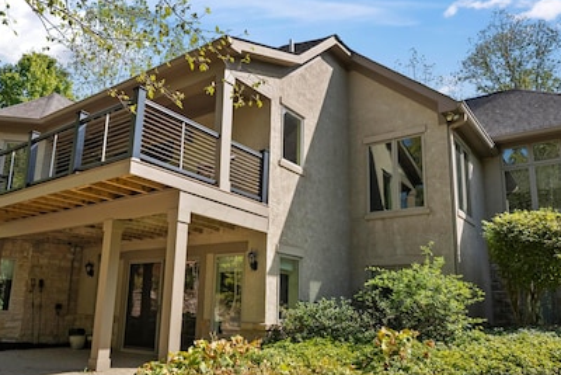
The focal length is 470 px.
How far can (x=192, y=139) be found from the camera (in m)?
8.41

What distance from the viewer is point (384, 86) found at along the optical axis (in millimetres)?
11924

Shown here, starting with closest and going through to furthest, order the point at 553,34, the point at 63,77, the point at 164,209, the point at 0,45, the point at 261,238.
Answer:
the point at 0,45 → the point at 164,209 → the point at 261,238 → the point at 553,34 → the point at 63,77

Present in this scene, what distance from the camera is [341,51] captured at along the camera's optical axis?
478 inches

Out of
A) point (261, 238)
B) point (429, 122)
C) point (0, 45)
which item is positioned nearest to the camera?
point (0, 45)

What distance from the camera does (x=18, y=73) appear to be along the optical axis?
2877 cm

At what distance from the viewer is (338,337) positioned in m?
8.02

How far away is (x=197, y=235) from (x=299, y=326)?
309 centimetres

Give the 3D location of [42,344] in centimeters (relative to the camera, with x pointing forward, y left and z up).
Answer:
(1166, 618, -409)

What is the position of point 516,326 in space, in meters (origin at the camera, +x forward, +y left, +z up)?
(9.77, -4.93, -2.92)

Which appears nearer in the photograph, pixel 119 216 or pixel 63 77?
pixel 119 216

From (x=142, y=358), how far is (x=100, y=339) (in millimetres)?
2163

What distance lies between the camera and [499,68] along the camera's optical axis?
78.2 feet

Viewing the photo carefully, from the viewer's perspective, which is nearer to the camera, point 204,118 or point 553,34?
point 204,118

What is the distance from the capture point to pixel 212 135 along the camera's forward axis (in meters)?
8.18

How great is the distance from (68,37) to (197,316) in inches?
256

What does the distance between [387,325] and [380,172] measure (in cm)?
424

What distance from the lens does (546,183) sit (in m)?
12.2

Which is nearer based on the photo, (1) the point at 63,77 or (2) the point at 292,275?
(2) the point at 292,275

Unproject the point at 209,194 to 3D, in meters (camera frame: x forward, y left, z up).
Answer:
(7.80, 1.20, -0.13)

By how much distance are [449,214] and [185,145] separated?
5.72m

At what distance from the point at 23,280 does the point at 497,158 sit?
514 inches

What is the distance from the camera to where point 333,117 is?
11705 mm
